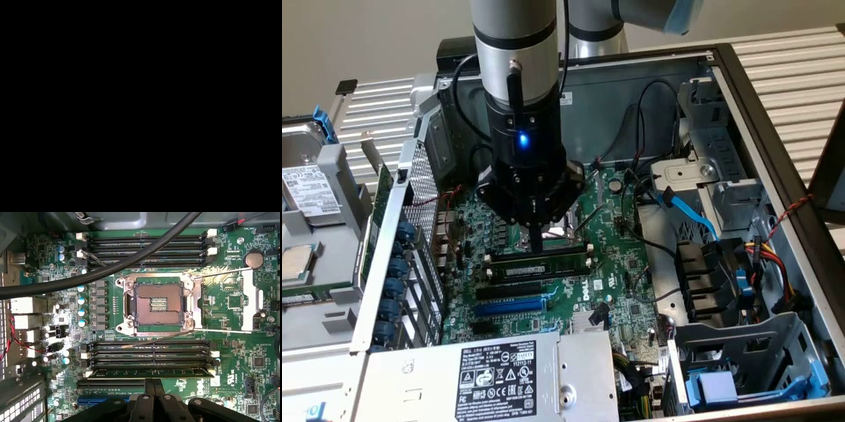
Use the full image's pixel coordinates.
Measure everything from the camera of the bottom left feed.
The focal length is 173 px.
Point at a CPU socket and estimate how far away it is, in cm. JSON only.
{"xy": [154, 303], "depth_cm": 21.0}
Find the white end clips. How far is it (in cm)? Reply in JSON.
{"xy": [86, 355], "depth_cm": 19.4}
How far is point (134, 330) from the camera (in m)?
0.210
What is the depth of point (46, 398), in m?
0.218
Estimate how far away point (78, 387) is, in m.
0.207
